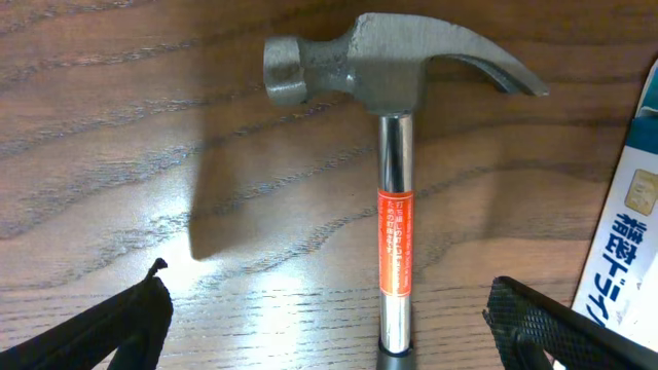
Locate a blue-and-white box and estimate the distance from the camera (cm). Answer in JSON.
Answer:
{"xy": [627, 226], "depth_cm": 9.7}

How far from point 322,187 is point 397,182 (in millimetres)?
24

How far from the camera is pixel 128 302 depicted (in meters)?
0.076

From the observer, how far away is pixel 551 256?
11.2 cm

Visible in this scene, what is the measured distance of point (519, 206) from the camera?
10.5cm

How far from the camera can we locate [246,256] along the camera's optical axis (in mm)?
110

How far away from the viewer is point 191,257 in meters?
0.110

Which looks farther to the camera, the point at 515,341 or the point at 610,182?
the point at 610,182

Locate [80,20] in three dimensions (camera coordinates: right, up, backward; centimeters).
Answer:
(-6.2, 4.1, -8.4)

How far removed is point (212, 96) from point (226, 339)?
0.289ft

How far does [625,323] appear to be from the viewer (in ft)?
0.324

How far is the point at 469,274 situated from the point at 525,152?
0.045m

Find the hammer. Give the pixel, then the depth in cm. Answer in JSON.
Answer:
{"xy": [396, 135], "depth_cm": 8.4}

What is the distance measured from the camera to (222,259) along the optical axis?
0.110m

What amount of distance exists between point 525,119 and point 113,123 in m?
0.117

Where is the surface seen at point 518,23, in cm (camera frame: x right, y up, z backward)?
(5.0, 4.2, -8.6)

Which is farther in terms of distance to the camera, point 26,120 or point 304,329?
point 304,329

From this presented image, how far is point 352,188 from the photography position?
102 mm

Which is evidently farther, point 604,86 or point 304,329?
point 304,329
